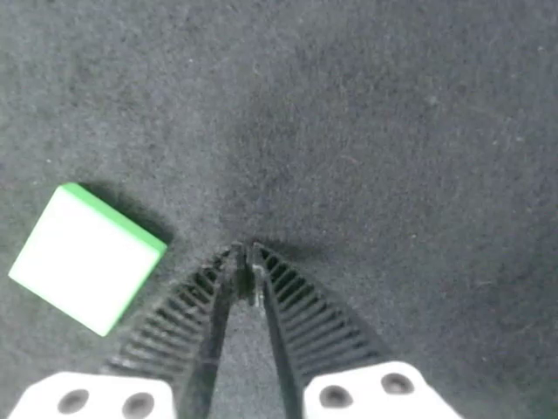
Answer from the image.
Query: From where this photo was taken, how far away is the surface at (70, 166)? No need to be exact. Don't use digits.
Result: Twelve centimetres.
Query: Tell which is farther away: the surface at (134, 248) or the surface at (334, 400).
Result: The surface at (134, 248).
Query: Which is closest to the camera between the surface at (50, 225) and the surface at (293, 326)?
Result: The surface at (293, 326).
Query: Judge whether the surface at (205, 15) lies more than 23 centimetres away from the camera. (Y/N)
Result: N.
Query: What's the camera's distance to the surface at (524, 385)? No need to be exact. Don't use digits.
Result: Thirteen centimetres.
